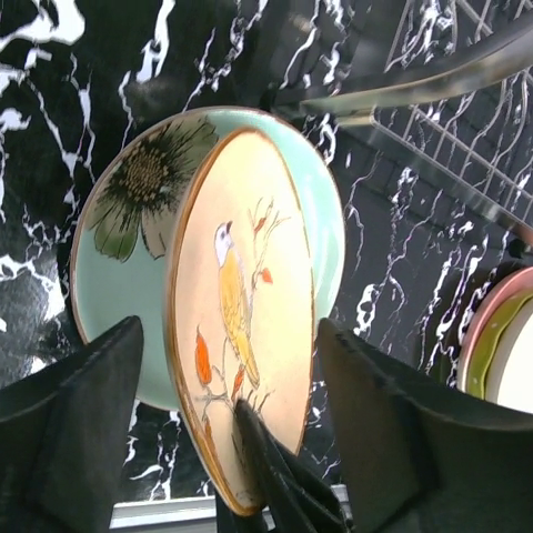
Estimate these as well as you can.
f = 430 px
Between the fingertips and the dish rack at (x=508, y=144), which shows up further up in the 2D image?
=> The dish rack at (x=508, y=144).
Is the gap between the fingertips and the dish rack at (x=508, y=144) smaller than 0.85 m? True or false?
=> True.
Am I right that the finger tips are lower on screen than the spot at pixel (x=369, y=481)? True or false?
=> False.
